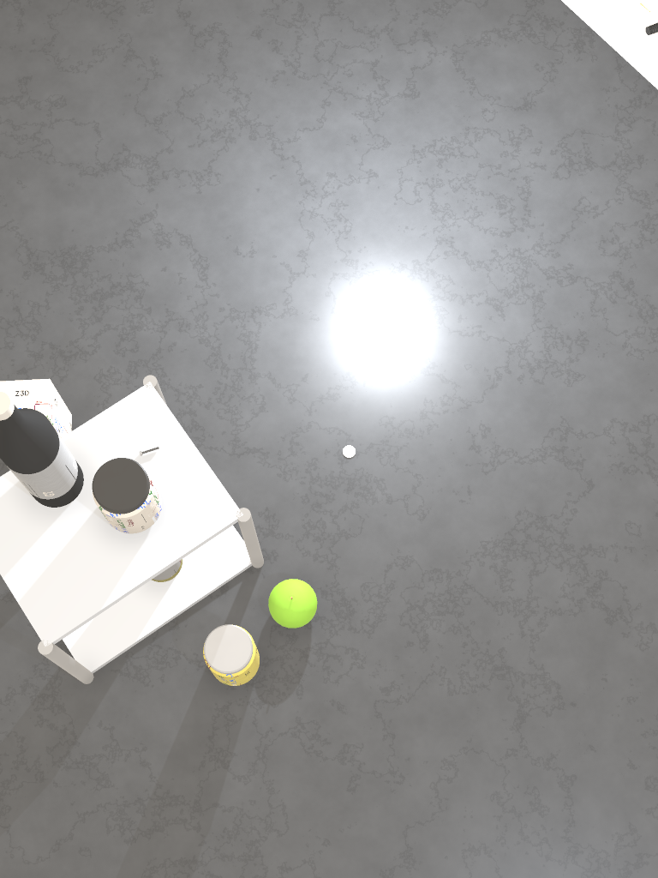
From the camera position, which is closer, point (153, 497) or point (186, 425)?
point (153, 497)

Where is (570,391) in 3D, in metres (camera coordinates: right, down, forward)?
(0.401, -0.079, 2.013)

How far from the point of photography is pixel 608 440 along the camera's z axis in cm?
198.3

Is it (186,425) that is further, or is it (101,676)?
(186,425)

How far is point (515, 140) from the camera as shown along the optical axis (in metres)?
2.176

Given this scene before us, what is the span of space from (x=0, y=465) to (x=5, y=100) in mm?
707

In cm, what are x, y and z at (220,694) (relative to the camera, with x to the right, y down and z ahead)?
(-16.6, 39.1, 185.6)

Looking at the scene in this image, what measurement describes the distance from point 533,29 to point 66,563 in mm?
1335

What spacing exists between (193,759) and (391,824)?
0.312 metres

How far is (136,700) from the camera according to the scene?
1855mm

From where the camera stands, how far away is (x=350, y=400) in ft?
6.606

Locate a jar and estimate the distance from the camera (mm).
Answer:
(231,655), 1759 mm

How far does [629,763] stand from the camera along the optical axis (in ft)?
5.943

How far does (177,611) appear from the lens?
6.187 ft

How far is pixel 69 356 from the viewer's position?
6.722 feet

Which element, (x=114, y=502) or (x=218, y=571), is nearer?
(x=114, y=502)

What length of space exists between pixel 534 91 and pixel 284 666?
1.133 metres

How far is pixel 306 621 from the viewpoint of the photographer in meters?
1.846
